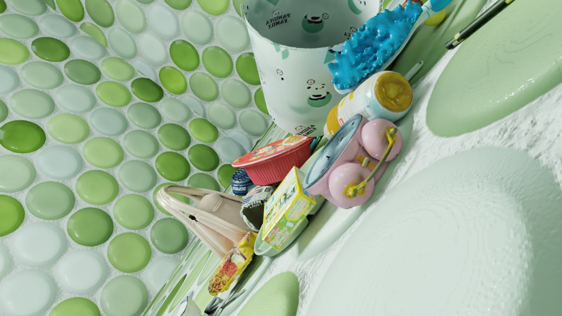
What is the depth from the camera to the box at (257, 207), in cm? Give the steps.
Edge pixels: (273, 184), (255, 232)
True span across the line of sight ≈ 10.6 cm
Span in the image = √((273 − 255)² + (232 − 184)²) = 51 px
Focal length ≈ 400 px
Distance from the camera = focal length × true span / span in the image = 400 × 10.6 / 51 = 83.1 cm
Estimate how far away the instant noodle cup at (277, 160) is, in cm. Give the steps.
Edge pixels: (237, 168), (312, 137)
True span across the line of sight ≈ 17.5 cm
Span in the image = √((312 − 237)² + (168 − 137)²) = 81 px
Distance from the camera = focal length × true span / span in the image = 400 × 17.5 / 81 = 86.4 cm
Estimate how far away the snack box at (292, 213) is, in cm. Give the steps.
Edge pixels: (303, 178), (261, 233)
True span across the line of sight ≈ 10.4 cm
Span in the image = √((303 − 261)² + (233 − 178)²) = 69 px
Distance from the camera = focal length × true span / span in the image = 400 × 10.4 / 69 = 60.3 cm
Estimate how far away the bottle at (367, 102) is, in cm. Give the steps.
Edge pixels: (327, 116), (413, 94)
True span across the line of sight ≈ 13.1 cm
Span in the image = √((413 − 327)² + (116 − 94)²) = 89 px
Distance from the camera = focal length × true span / span in the image = 400 × 13.1 / 89 = 58.9 cm
